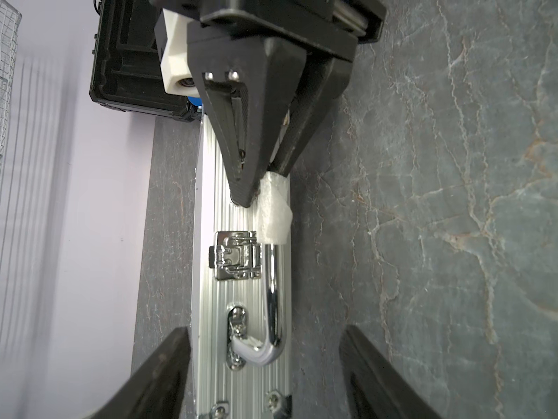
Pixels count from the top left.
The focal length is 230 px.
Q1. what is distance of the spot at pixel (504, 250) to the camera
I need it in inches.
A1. 7.1 inches

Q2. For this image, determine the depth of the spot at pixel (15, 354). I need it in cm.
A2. 43.7 centimeters

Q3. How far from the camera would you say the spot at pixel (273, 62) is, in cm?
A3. 8.1 centimeters

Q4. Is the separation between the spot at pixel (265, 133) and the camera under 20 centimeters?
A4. yep

